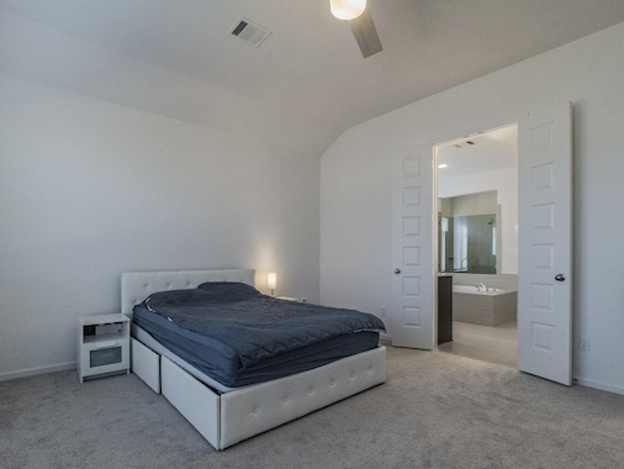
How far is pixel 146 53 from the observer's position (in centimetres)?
321

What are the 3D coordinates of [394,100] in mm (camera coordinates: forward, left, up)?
(4299, -980, 1592)

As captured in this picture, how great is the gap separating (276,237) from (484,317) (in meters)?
3.62

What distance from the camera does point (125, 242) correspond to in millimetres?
3642

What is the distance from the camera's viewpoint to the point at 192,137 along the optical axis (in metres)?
4.24

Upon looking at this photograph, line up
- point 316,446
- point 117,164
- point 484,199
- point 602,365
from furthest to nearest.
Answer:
point 484,199 → point 117,164 → point 602,365 → point 316,446

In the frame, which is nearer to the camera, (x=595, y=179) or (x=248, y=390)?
(x=248, y=390)

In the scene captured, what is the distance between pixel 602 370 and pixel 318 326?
2.45 metres

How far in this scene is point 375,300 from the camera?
4666mm

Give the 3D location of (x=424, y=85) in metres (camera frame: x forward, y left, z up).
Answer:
(3.93, -1.23, 1.61)

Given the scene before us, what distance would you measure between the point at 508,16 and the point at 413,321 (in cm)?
303

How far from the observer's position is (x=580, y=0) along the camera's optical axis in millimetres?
2685

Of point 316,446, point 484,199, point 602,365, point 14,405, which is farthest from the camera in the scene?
point 484,199

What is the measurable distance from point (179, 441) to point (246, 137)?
12.2 ft

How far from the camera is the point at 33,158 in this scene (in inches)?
124

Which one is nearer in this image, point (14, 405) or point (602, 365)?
point (14, 405)

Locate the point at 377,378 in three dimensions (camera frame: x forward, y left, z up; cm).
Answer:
(284, -55, -122)

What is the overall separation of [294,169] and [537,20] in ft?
10.6

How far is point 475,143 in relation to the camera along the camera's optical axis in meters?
5.39

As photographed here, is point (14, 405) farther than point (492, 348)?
No

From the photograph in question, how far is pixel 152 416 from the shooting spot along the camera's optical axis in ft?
7.43

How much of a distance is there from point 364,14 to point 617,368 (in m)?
3.31

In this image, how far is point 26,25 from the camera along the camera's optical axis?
9.03 feet
